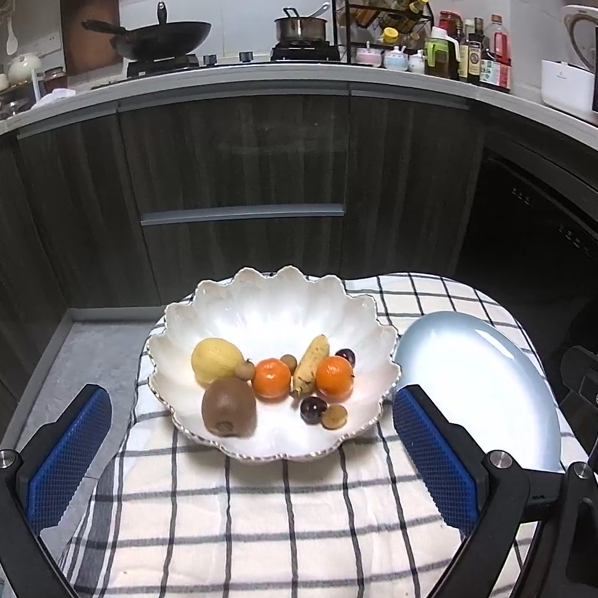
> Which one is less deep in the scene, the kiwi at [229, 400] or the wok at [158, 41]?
The kiwi
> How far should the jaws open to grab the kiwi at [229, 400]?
57mm
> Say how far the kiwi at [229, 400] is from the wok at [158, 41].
1003mm
